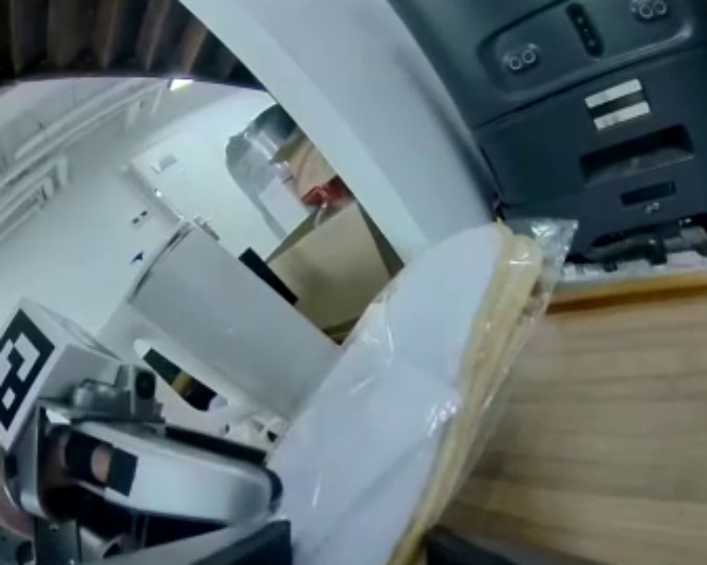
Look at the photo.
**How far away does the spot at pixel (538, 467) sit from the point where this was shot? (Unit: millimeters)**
150 millimeters

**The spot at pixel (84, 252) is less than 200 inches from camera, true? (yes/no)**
Yes

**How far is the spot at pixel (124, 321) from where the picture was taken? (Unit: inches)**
10.6 inches

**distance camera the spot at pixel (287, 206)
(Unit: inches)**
56.3 inches

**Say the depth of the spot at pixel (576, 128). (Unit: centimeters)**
49.2 centimeters

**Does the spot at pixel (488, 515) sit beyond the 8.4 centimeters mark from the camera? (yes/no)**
Yes

